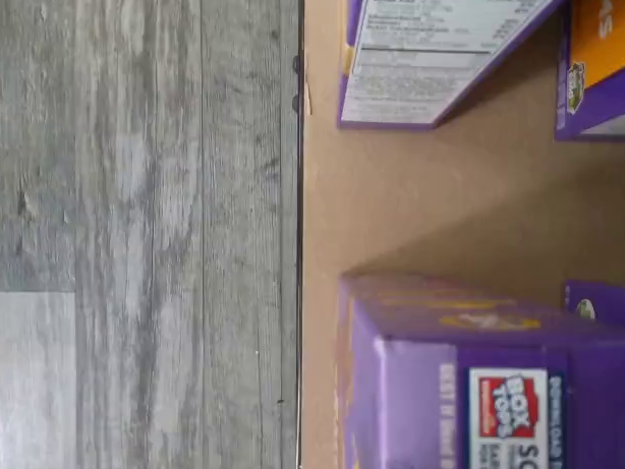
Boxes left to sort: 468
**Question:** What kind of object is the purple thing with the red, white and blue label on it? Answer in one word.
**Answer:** Box

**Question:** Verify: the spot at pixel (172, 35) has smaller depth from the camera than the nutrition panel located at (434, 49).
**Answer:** Nope

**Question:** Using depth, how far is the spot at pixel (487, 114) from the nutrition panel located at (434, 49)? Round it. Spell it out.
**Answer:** Fourteen centimetres

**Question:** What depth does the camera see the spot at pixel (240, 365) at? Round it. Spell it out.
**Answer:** Thirty-seven centimetres

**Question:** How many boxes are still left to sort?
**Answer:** 468 boxes

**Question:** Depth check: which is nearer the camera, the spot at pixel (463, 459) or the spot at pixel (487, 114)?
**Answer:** The spot at pixel (463, 459)

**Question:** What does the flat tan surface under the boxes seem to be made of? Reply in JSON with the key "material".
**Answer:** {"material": "cardboard or wood fiberboard"}

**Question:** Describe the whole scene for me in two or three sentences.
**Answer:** Several purple boxes sit on a flat tan surface on the right side of the view. One shows a white panel of small printed text, and another has a Box Tops label. To the left is a grey surface with a weathered wood-plank look.

